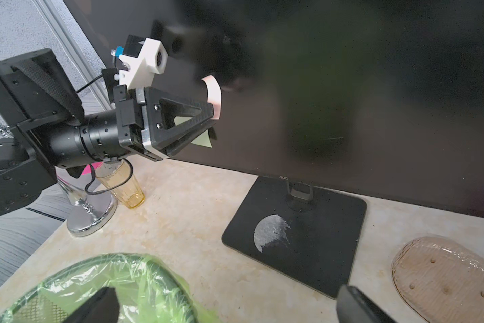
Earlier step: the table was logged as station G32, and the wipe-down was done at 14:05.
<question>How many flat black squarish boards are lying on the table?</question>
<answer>There is one.</answer>
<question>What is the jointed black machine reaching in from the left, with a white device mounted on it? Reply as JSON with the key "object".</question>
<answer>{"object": "robot arm"}</answer>
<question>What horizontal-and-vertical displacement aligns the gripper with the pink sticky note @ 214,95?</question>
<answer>left by 23 mm / up by 20 mm</answer>
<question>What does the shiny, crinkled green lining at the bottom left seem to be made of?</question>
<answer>It seems to be made of thin plastic.</answer>
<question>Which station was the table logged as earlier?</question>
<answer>It was logged as station G32.</answer>
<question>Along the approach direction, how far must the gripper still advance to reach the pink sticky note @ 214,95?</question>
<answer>244 mm</answer>
